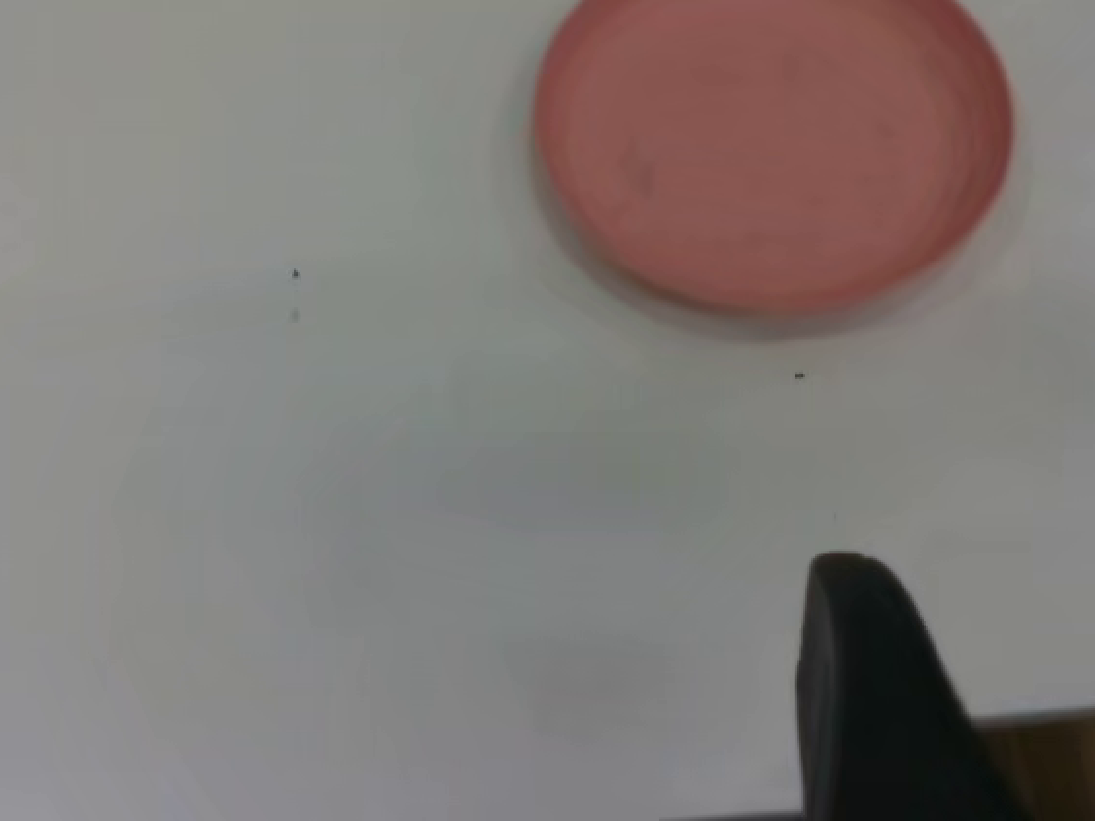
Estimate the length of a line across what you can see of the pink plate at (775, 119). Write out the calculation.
Physical size ≈ 20.1 cm
Edges: (535, 122), (1012, 122)
Apparent size = 1012 - 535 = 477 px
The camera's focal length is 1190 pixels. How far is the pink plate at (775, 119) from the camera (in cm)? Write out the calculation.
Depth = focal length · physical size / apparent size = 1190 · 20.1 / 477 = 50.1 cm
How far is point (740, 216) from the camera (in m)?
0.496
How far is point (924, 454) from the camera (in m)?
0.455
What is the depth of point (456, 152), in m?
0.519
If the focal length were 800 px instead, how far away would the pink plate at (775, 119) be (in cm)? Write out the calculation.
Depth = focal length · physical size / apparent size = 800 · 20.1 / 477 = 33.7 cm
